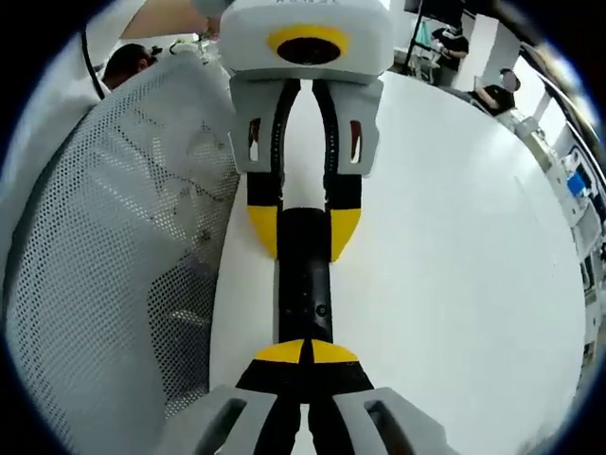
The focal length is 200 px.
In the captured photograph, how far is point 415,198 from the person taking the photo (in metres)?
0.193

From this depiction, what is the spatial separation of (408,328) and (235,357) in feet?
0.455

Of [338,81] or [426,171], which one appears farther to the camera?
[426,171]

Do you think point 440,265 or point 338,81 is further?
point 440,265

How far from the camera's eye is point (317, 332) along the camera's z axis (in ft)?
0.446

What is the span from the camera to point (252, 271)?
158 millimetres

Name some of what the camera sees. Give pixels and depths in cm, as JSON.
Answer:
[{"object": "tabletop", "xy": [455, 247], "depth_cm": 16.9}, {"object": "remote control", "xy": [306, 284], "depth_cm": 15.1}]

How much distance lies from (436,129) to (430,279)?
30.8 cm

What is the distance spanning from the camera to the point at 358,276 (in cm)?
15.7

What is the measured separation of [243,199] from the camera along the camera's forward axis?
0.615 feet

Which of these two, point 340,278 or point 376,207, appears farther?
point 376,207

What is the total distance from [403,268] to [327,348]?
10.4cm

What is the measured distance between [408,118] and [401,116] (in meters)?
0.013

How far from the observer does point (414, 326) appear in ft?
0.453

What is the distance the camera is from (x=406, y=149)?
0.759 feet

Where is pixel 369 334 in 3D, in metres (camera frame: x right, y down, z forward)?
(0.050, 0.069, 0.137)

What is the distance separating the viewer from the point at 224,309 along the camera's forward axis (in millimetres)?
144

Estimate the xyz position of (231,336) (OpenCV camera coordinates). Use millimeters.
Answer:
(-56, 70, 135)
